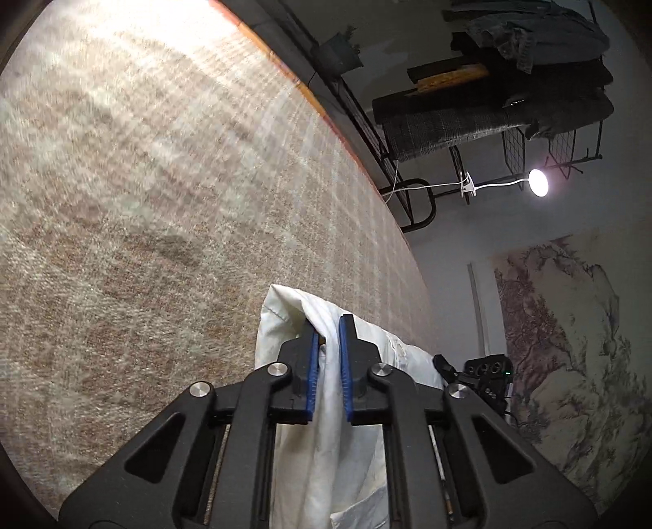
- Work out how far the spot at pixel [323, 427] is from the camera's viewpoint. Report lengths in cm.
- 9.2 cm from the camera.
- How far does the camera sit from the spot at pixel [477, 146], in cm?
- Approximately 120.9 cm.
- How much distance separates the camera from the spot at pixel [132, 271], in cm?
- The camera is 7.9 cm from the spot at pixel [132, 271].
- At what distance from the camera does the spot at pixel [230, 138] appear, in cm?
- Depth: 14.6 cm.
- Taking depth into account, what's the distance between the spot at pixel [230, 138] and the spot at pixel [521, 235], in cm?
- ~153.2 cm
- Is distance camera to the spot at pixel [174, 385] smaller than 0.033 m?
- No.
